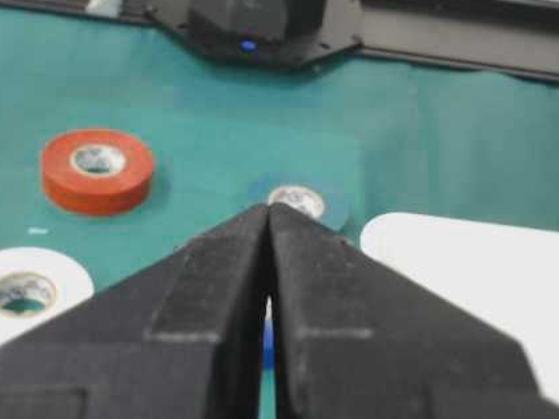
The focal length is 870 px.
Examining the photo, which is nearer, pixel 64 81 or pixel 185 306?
pixel 185 306

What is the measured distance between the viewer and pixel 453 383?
74 mm

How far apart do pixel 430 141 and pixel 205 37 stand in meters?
0.212

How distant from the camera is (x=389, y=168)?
667 mm

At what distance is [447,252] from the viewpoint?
0.566 metres

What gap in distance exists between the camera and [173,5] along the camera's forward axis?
78.9cm

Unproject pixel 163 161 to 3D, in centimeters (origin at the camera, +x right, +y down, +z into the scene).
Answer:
(-8.4, -3.5, 62.5)

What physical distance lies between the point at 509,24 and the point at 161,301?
0.898m

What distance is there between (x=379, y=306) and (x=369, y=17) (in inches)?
32.33

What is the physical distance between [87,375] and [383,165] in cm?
60.5

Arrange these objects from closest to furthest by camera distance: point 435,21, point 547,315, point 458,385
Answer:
point 458,385, point 547,315, point 435,21

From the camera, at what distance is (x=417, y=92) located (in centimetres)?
77.0

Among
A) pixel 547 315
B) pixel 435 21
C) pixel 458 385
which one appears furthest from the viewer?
pixel 435 21

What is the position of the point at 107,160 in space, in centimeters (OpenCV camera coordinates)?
(-11.6, -3.3, 58.0)

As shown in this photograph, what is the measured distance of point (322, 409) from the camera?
0.233ft

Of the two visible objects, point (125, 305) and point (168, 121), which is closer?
point (125, 305)

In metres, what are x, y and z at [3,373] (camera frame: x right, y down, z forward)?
(-0.024, 0.014, 0.075)

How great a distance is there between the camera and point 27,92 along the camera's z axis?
667mm

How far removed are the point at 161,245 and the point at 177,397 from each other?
1.591 ft

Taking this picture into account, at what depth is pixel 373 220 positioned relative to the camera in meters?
0.554

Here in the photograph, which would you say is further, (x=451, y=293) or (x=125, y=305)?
(x=451, y=293)

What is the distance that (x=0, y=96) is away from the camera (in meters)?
0.658
